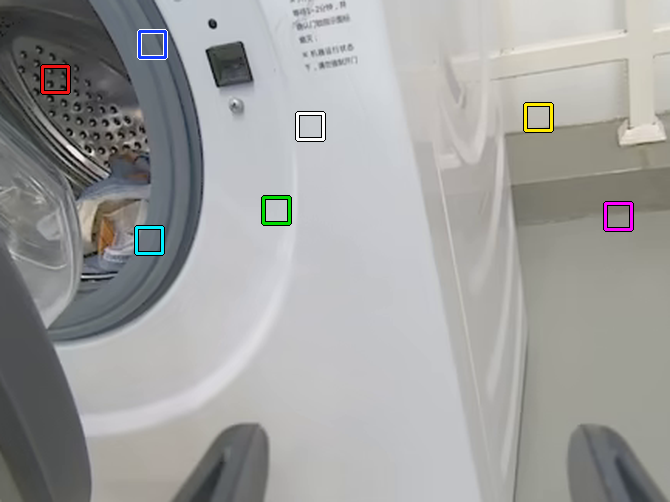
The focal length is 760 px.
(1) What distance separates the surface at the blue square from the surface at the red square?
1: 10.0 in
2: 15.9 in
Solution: 2
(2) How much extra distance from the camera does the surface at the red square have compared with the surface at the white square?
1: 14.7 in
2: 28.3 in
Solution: 1
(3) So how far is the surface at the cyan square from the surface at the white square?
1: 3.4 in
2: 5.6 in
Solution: 2
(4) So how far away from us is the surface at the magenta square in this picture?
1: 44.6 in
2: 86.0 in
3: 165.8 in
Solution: 1
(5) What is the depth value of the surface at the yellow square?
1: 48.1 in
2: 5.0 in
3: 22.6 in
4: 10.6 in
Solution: 1
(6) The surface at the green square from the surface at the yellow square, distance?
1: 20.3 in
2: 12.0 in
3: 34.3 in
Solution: 3
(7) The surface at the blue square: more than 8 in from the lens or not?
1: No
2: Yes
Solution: 2
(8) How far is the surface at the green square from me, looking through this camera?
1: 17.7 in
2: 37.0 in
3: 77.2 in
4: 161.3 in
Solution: 1
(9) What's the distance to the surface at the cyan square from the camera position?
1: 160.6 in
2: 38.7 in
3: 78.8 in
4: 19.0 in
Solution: 4
